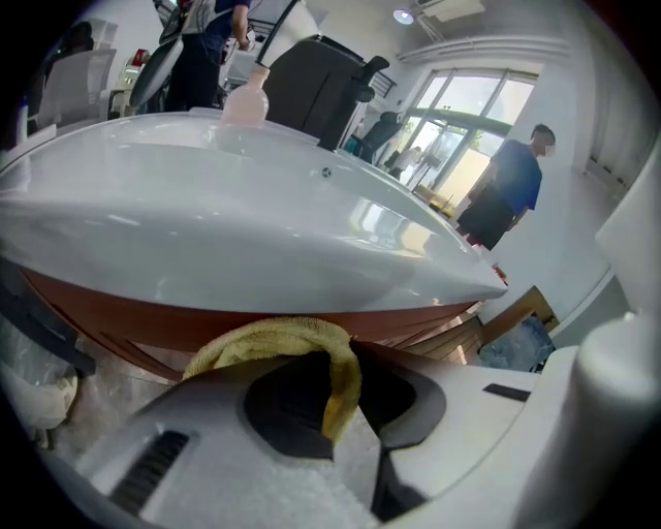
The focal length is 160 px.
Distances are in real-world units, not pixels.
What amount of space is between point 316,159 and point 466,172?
3463 mm

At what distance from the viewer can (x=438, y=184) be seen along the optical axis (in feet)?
8.703

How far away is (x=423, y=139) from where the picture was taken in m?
2.901

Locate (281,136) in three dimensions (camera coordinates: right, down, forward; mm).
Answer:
(-92, -218, 215)

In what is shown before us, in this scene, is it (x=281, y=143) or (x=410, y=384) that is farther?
(x=281, y=143)

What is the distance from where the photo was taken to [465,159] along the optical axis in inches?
84.70

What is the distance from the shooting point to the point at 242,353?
0.077 meters

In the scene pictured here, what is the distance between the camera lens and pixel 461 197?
220.1 centimetres

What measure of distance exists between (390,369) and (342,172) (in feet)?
1.028

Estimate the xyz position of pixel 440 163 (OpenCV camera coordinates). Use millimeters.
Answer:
(2243, -2156, 2622)

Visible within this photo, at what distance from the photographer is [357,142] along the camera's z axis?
120.8 centimetres

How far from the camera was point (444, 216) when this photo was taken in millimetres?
2251

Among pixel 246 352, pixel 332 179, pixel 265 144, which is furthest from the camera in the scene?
pixel 332 179

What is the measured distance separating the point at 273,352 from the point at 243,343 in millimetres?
19

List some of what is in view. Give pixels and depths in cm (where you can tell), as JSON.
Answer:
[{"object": "basin", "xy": [239, 239]}, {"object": "cloth", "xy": [301, 347], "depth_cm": 8.4}]

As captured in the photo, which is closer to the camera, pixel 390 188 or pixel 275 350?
pixel 275 350

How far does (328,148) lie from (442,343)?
143.3 centimetres

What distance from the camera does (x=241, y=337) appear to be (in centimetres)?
7.8
